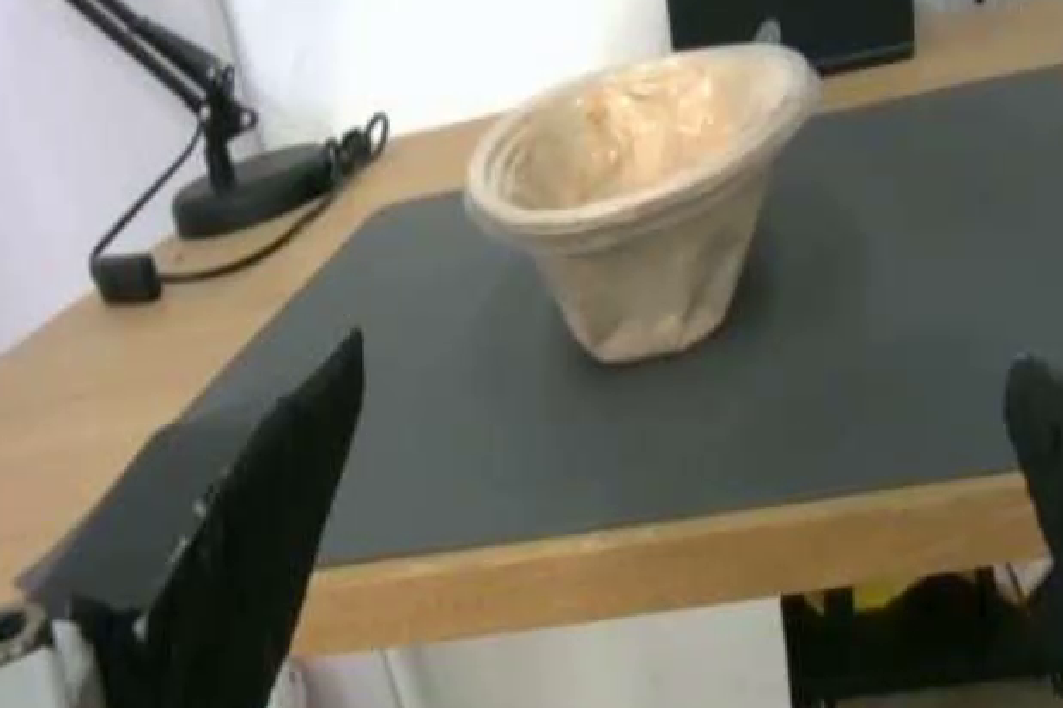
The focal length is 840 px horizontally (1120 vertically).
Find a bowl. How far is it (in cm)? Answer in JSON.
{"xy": [646, 193], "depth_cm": 28.7}
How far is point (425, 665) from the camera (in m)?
1.17
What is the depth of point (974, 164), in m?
0.46
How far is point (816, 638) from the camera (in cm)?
127.7
